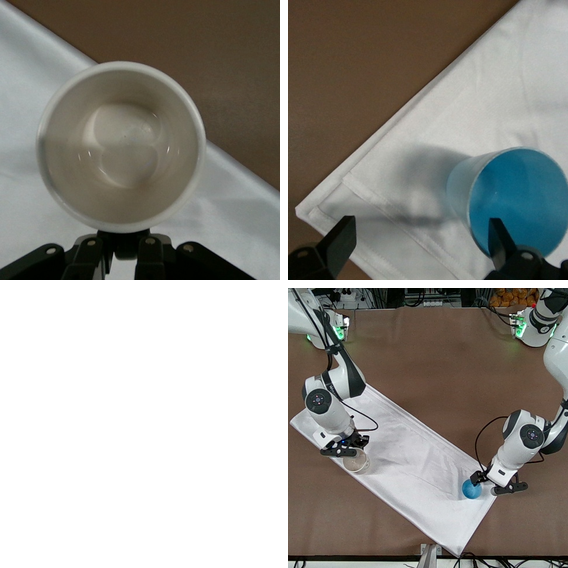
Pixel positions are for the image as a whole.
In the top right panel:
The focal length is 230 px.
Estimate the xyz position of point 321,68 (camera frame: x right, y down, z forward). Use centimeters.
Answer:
(-9.0, -6.0, 19.3)

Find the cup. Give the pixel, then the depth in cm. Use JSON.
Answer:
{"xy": [522, 198], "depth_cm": 18.3}

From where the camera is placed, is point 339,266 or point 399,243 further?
point 399,243

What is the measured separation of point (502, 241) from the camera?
117 mm

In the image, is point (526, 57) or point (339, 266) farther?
point (526, 57)

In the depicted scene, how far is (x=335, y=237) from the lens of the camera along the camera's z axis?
0.407 feet

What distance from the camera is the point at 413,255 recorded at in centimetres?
19.3

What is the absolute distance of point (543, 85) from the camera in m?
0.23

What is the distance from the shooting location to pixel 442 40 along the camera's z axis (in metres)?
0.22

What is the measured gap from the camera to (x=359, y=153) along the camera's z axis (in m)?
0.19

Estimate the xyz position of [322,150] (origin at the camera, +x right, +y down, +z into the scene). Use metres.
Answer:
(-0.086, 0.009, 0.188)

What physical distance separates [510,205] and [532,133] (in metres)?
0.08

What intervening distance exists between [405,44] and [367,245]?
0.18m

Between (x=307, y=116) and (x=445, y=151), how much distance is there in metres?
0.12

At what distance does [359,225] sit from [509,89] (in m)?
0.18

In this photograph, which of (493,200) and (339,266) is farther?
(493,200)

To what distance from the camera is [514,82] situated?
0.22 m

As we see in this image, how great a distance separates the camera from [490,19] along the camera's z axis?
0.23 m
